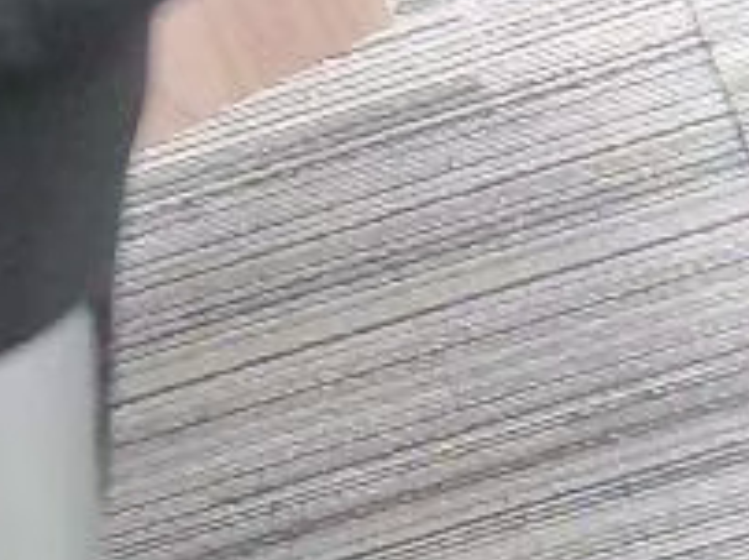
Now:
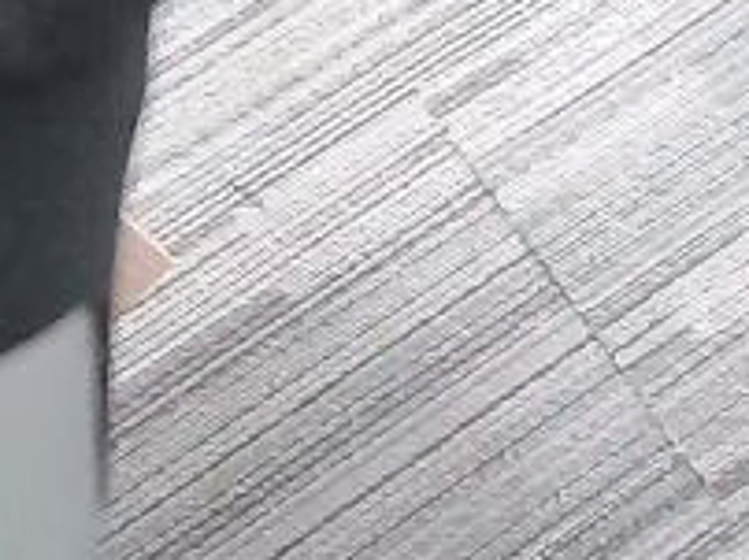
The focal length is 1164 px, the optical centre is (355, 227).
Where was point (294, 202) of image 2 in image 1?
[513, 1]
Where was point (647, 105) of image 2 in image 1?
out of view
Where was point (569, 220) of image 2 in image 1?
out of view
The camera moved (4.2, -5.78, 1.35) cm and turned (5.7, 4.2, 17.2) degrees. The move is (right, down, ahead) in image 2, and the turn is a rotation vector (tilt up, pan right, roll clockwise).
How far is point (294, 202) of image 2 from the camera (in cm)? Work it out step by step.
Same point in image 1: (513, 1)
Lens distortion: small
Corrected for the turn = (513, 1) rotated by (-5.7, -4.2, -17.2) degrees = (371, 95)
Parallax in y = 95 - 202 = -107 px
Pixels from centre = 95 - 227 = -132 px
Depth = (focal length * move down - pixels from centre * move ahead) / parallax = (1164 * (-5.78) - (-132) * 1.35) / (-107) = (-6727.92 - (-178.2)) / (-107) = -6549.72 / (-107) = 61.2 cm
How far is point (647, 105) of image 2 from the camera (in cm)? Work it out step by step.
Same point in image 1: out of view, so can't triangulate
Depth ≈ 59.7 cm
